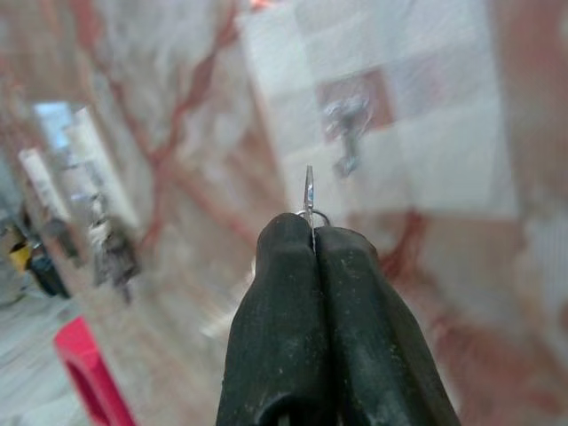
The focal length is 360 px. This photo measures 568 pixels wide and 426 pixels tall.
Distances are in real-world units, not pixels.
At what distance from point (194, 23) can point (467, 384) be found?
0.23m

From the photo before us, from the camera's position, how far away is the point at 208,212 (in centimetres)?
26.4

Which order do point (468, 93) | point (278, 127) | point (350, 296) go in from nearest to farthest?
point (350, 296)
point (468, 93)
point (278, 127)

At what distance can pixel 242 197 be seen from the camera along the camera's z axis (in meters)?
0.23

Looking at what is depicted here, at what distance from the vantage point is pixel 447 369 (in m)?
0.18

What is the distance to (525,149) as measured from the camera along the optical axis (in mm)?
118

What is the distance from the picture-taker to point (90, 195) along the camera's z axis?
418mm

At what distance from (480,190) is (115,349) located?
2.281ft

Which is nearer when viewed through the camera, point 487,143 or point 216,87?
point 487,143

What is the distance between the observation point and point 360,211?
17.2cm

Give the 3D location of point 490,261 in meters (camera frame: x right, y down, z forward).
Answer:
(0.081, 0.019, 0.141)

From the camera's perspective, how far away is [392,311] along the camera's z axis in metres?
0.06

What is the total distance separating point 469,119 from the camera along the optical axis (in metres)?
0.13

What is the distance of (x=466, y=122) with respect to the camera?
4.98 inches

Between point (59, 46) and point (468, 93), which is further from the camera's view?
point (59, 46)

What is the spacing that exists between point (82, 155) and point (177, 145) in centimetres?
19.2

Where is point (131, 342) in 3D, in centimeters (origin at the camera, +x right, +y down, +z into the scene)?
(-23.9, 20.2, 56.4)

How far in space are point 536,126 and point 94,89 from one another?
323mm

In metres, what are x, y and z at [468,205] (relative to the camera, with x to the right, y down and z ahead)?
(0.071, -0.003, 0.138)

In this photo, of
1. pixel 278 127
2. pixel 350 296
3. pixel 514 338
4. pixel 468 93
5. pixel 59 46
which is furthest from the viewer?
pixel 59 46

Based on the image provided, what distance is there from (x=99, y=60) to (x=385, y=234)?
0.857 feet

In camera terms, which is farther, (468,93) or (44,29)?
(44,29)

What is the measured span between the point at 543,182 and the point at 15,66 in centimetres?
53.6
